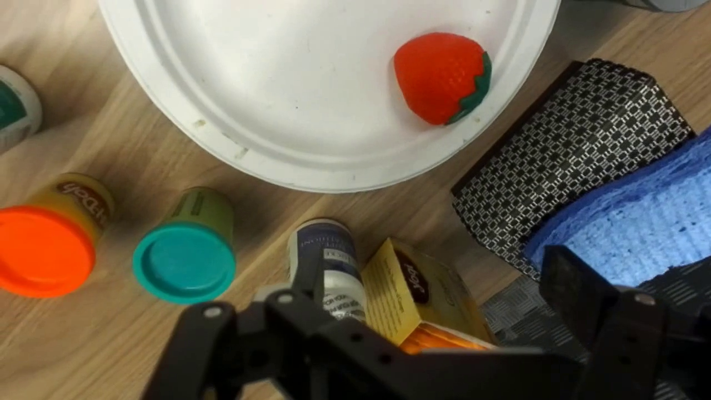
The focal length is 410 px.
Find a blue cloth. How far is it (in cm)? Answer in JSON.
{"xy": [639, 216], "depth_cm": 20.1}
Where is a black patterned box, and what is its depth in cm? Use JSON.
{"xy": [572, 144], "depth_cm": 20.7}
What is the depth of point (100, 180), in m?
0.239
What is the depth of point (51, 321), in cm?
28.6
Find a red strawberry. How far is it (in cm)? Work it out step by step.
Location: (438, 78)
Opposite edges: (402, 93), (489, 58)
Size in the image = √((489 - 402)² + (93 - 58)²) = 94 px
True size ≈ 4.7 cm
Distance = focal length · true size / size in the image = 410 · 4.7 / 94 = 20.5 cm
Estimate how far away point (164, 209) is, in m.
0.255
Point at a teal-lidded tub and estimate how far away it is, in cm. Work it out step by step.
Location: (186, 264)
Opposite edges: (155, 296), (232, 210)
Size in the image = √((232 - 155)² + (296 - 210)²) = 115 px
True size ≈ 6.3 cm
Distance = focal length · true size / size in the image = 410 · 6.3 / 115 = 22.5 cm
